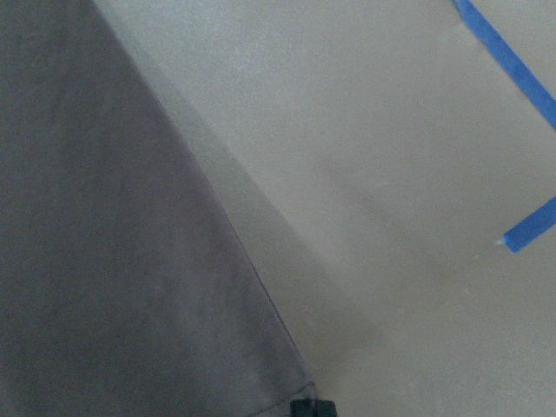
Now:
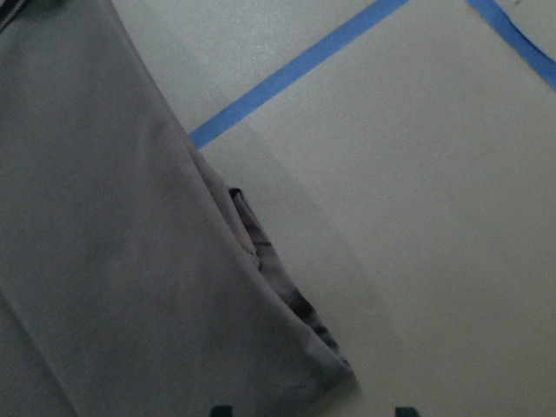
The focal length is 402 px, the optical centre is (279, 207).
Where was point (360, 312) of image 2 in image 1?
out of view
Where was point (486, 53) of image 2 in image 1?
out of view
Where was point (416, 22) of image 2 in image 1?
out of view
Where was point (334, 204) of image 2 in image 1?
out of view
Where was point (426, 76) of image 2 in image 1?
out of view
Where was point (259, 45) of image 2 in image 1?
out of view
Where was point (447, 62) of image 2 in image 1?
out of view
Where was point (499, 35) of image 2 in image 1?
out of view
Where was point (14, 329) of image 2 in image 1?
out of view
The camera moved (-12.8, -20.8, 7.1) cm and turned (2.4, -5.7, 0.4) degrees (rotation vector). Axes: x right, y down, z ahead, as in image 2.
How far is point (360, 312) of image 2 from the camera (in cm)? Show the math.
Match in image 1: out of view, so can't triangulate
Depth: about 17.3 cm
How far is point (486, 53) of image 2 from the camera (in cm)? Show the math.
Match in image 1: out of view, so can't triangulate
Depth: about 18.8 cm
